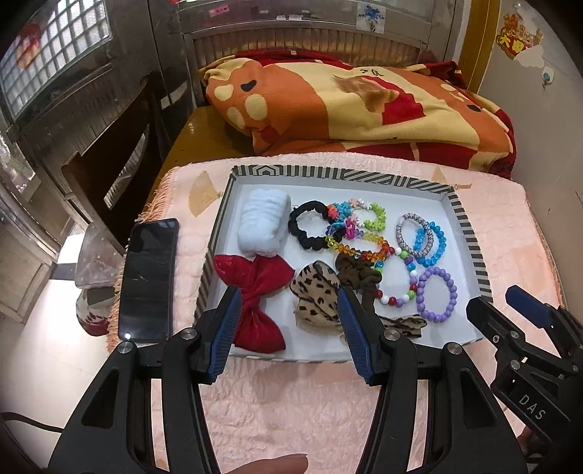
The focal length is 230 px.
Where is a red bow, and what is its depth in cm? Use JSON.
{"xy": [264, 275], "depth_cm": 21.9}
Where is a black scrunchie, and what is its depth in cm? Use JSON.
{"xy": [308, 242], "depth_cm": 24.5}
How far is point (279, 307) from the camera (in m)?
0.218
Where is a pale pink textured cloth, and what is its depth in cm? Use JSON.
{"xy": [264, 408], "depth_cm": 16.6}
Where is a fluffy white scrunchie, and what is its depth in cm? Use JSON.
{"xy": [266, 208], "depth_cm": 23.3}
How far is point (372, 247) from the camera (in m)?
0.255
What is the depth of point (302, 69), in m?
0.308
